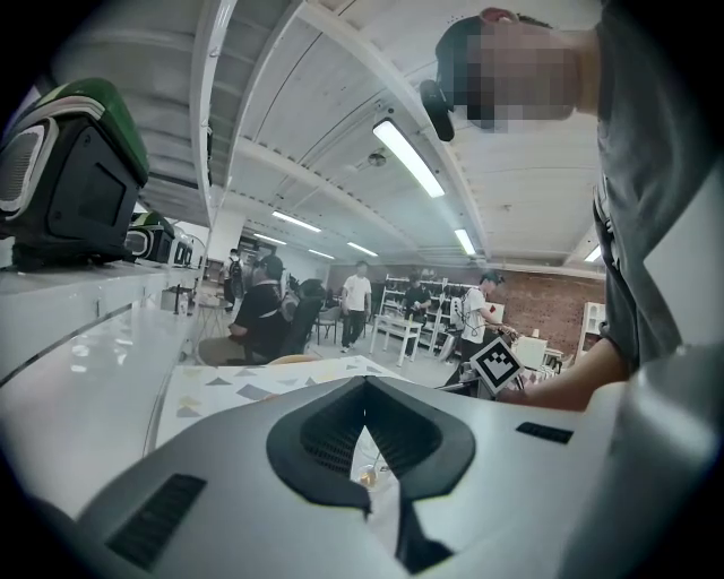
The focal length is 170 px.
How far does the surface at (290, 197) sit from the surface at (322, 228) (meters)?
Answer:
1.60
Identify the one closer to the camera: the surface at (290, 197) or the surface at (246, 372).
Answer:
surface at (246, 372)
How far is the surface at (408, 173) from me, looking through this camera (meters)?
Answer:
2.09
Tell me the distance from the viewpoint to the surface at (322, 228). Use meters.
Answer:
4.86
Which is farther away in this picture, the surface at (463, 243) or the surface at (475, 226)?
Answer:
surface at (463, 243)
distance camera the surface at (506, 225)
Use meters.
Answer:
2.48
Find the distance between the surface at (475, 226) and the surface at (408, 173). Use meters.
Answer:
1.59
